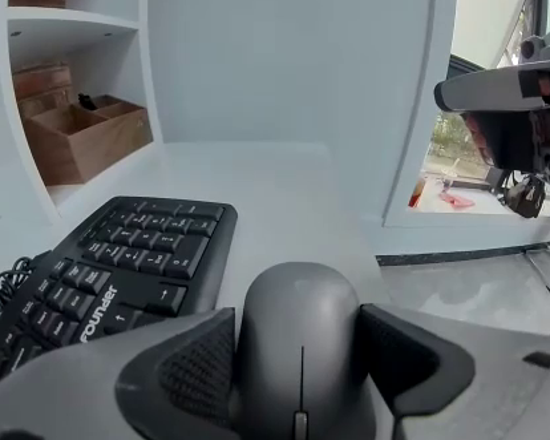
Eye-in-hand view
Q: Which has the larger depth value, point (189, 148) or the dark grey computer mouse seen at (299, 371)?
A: point (189, 148)
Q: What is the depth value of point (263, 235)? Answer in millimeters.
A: 173
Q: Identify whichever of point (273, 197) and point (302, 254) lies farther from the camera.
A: point (273, 197)
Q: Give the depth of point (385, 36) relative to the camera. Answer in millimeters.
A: 438
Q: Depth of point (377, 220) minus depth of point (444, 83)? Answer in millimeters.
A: 750
